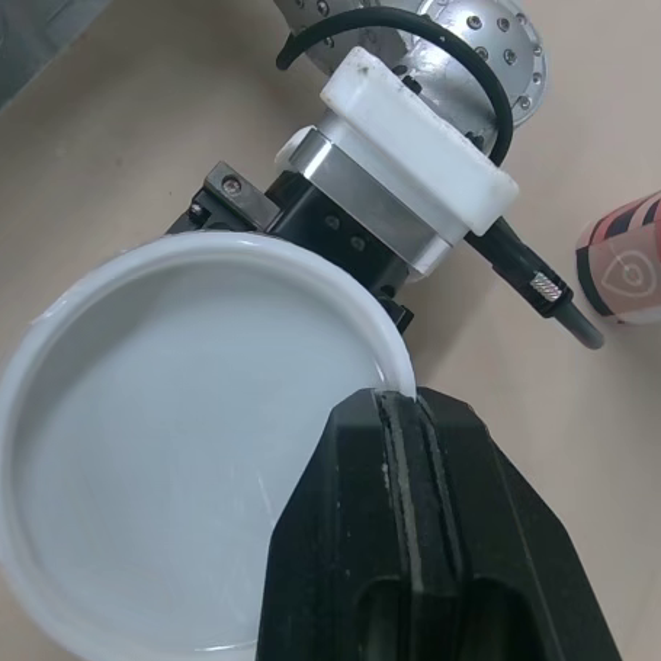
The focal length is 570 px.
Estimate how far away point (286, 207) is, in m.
0.145
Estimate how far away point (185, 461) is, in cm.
10.2
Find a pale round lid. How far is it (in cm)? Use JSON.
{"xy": [163, 403], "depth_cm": 10.1}
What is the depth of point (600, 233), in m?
0.283
